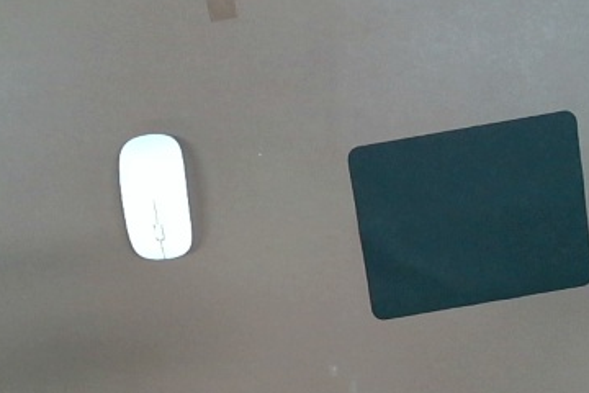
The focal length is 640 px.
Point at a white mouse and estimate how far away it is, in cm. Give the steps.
Pixel: (152, 182)
Opposite edges: (147, 134), (162, 259)
Apparent size = √((162 - 147)² + (259 - 134)²) = 126 px
Actual size ≈ 11.3 cm
Distance = focal length × actual size / apparent size = 640 × 11.3 / 126 = 57.4 cm
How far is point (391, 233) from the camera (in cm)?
57.5
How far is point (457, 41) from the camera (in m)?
0.550
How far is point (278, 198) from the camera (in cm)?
57.2
